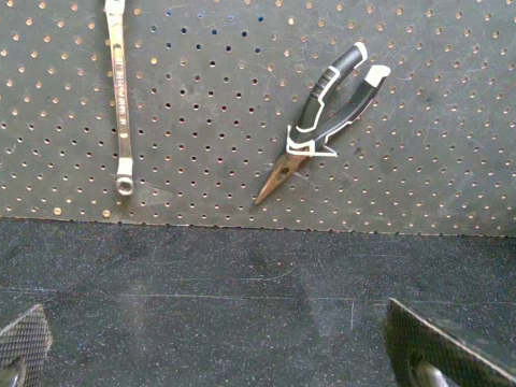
- What's the distance from the claw tips to the silver wrench at (123,171)? Roughly is fine.
- 27 cm
- How far in front of the end effector tip, along its axis, is the pliers at (309,135)? Roughly is fine.
- 25 cm
- distance left right from fingers to the pliers at (309,135)? Roughly is fine.
- right: 9 cm
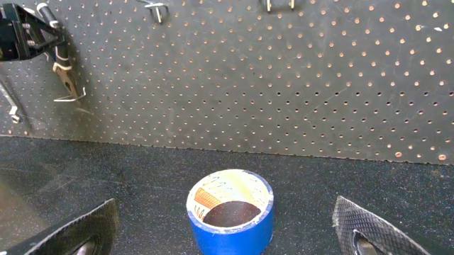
- What's the distance from the claw tips to the blue tape roll at (243,239)? Roughly is fine.
- 14 cm
- How far in front of the end effector tip, along its axis, is the pegboard at (319,80)? Roughly is fine.
- 25 cm
- distance left right from fingers to the pegboard at (319,80)? Roughly is fine.
- right: 11 cm
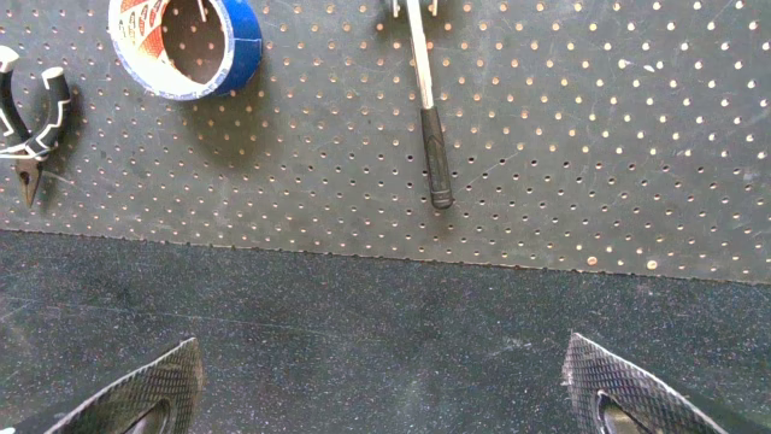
- What's the distance from the claw tips to the tape roll at (133,29)? Roughly is fine.
- 34 cm
- How far in front of the end effector tip, along its axis, is the pegboard at (600,92)? Roughly is fine.
- 25 cm
- distance left right from fingers to the pegboard at (600,92)? Roughly is fine.
- right: 15 cm
